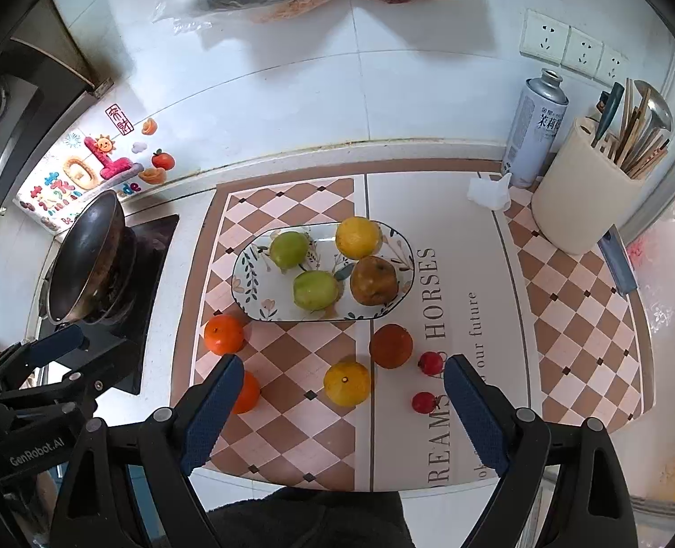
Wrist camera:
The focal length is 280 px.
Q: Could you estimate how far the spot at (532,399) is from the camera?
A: 28.6 cm
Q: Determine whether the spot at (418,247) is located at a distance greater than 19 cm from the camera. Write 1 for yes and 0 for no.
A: 1
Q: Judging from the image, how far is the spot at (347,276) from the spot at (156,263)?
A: 41.2 cm
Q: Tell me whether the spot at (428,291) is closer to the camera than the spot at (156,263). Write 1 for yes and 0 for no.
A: 1
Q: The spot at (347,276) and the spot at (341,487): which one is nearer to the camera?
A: The spot at (341,487)
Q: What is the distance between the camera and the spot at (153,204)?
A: 59.5 cm
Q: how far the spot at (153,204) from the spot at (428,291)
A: 68.6 cm
